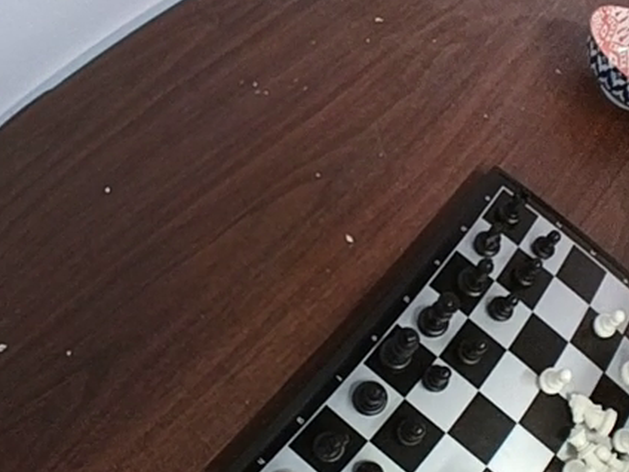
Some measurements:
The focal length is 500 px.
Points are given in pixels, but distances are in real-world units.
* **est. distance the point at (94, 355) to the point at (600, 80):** 44.9 cm.
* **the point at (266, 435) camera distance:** 26.1 cm.
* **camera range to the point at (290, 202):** 34.3 cm.
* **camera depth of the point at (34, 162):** 35.8 cm.
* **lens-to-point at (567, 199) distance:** 35.0 cm.
